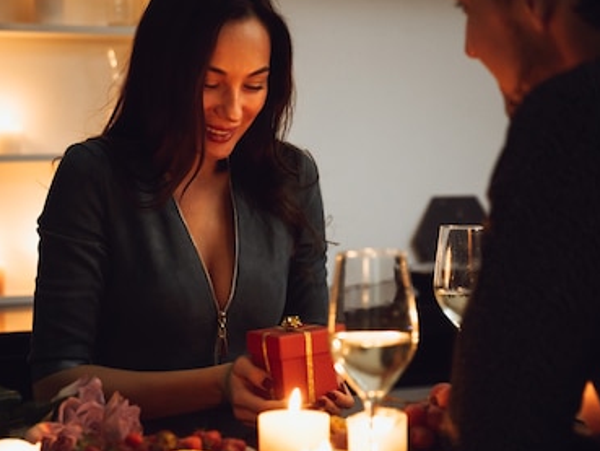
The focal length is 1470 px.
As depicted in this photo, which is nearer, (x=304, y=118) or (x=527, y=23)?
(x=527, y=23)

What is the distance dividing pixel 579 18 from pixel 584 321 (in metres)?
0.25

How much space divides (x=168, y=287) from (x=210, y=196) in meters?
0.20

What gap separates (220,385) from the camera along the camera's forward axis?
6.33ft

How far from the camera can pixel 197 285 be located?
7.32 ft

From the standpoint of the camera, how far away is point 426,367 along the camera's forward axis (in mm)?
3955

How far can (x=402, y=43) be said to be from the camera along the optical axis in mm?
4344

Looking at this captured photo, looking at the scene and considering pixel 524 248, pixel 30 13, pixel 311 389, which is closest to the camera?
pixel 524 248

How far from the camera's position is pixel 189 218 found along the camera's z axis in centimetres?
230

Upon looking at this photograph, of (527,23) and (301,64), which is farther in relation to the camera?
(301,64)

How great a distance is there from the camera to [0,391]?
5.55 feet

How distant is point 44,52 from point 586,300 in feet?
10.4

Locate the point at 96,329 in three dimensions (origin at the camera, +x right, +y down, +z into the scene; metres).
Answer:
(-0.30, 0.15, 2.19)

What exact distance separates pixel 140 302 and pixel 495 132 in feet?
8.16

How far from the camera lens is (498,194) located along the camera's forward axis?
1.00 m

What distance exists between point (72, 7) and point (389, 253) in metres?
2.87

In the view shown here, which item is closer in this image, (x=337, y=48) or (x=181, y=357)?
(x=181, y=357)

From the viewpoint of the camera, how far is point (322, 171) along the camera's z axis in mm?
4217

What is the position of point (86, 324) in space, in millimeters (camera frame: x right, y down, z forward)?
(-303, 141, 2098)

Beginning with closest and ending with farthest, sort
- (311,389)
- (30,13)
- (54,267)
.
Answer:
(311,389) < (54,267) < (30,13)

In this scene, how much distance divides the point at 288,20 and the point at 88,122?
63 centimetres

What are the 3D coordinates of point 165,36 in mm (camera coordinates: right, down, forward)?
(-205, -286, 2227)

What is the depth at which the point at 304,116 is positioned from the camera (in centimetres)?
417
